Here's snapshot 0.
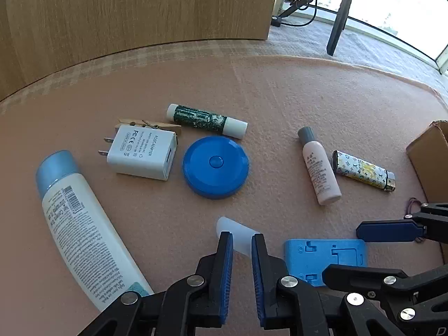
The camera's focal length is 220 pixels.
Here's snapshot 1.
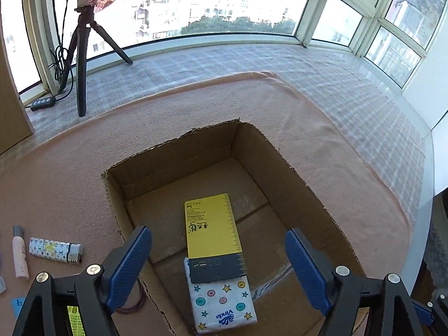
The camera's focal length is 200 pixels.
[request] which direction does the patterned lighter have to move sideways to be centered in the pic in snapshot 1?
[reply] Right
